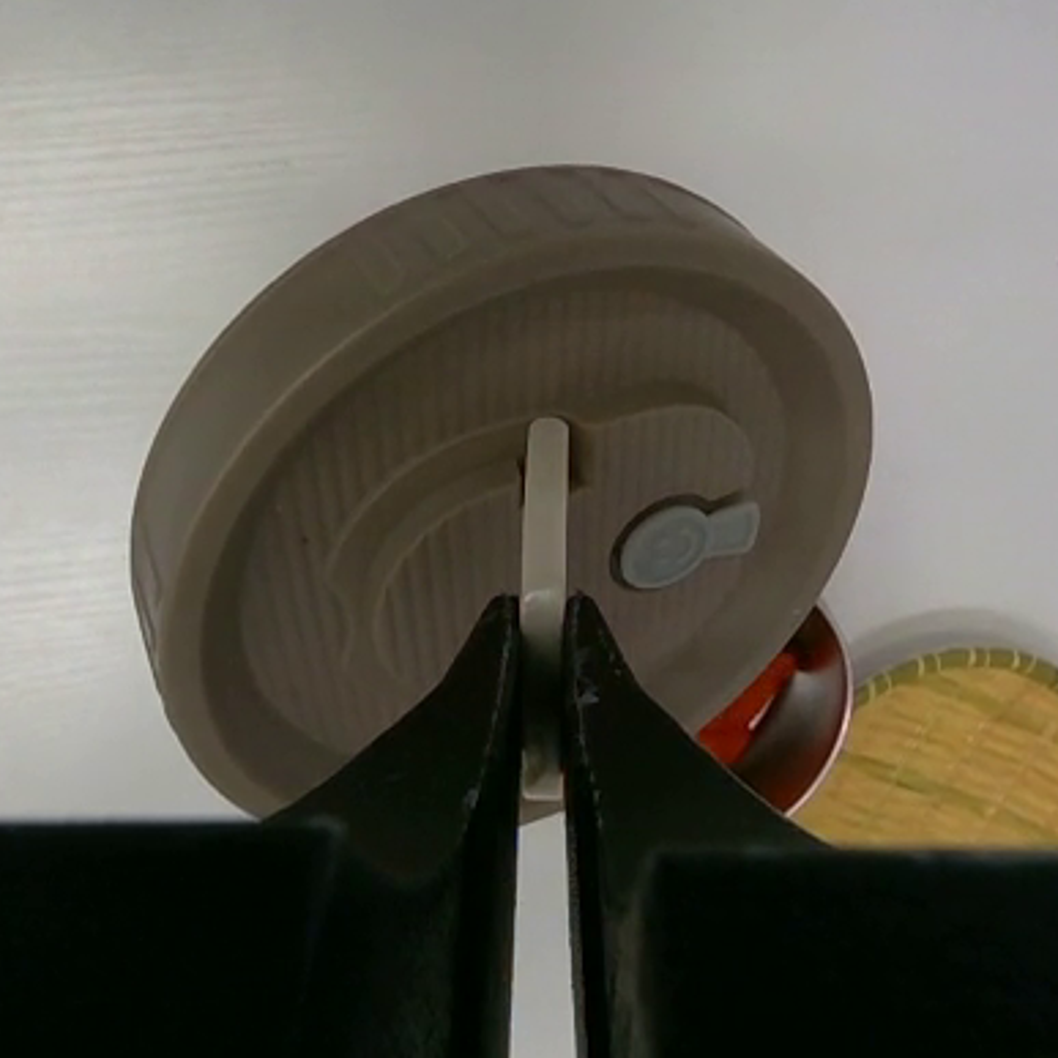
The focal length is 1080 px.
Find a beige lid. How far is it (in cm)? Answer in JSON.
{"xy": [329, 496], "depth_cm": 14.1}
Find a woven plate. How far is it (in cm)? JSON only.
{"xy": [980, 744], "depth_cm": 45.0}
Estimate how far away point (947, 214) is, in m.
0.400
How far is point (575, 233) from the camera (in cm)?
12.8
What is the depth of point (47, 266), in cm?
32.9
